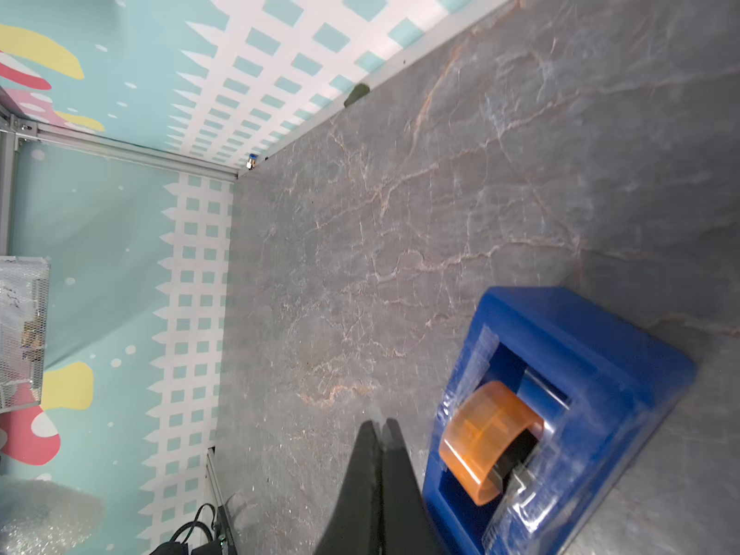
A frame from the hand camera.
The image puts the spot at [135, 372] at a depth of 796 millimetres.
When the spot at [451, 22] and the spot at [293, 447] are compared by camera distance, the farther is the spot at [293, 447].
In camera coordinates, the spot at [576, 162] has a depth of 155 millimetres.
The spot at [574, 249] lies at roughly 155 millimetres from the camera.
